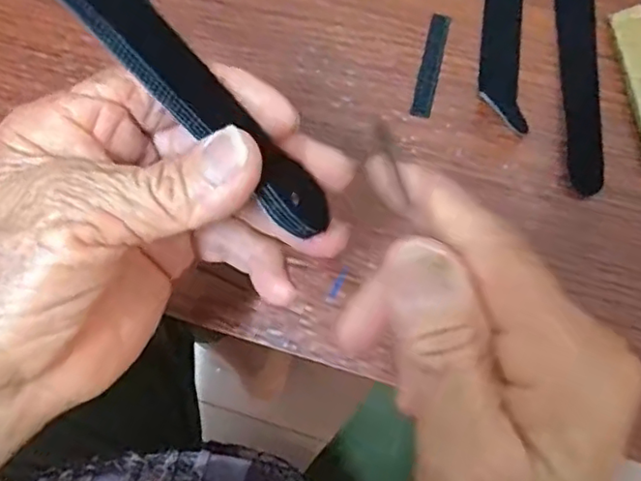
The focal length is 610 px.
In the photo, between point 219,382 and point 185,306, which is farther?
point 219,382

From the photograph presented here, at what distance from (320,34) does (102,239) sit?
0.603 ft

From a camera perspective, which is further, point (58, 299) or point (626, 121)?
point (626, 121)

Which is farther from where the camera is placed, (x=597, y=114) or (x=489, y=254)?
(x=597, y=114)

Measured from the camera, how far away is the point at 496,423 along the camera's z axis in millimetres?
140

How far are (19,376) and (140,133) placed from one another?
7.9cm

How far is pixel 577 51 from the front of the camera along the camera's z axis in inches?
11.59

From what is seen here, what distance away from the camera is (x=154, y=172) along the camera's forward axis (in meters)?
0.174

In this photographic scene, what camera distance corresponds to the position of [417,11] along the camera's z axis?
0.308 metres

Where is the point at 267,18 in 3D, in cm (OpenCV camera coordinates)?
(-2.7, -11.2, 31.2)

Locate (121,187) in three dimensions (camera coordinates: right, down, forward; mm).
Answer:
(-54, -15, 171)

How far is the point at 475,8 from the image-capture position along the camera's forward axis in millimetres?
305

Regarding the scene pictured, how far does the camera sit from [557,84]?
0.292 metres

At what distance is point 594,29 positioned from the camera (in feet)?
0.972

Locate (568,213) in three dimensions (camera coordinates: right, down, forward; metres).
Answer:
(0.117, -0.013, 0.283)

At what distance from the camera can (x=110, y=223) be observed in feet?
0.558

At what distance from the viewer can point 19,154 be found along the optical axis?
17.7cm

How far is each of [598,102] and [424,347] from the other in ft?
0.645

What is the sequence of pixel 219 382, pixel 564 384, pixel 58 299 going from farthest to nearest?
pixel 219 382, pixel 58 299, pixel 564 384

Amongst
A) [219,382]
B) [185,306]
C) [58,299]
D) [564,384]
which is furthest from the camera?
[219,382]

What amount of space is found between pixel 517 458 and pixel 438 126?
194 millimetres

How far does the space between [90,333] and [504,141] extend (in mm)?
204

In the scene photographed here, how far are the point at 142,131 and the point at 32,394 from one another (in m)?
0.085
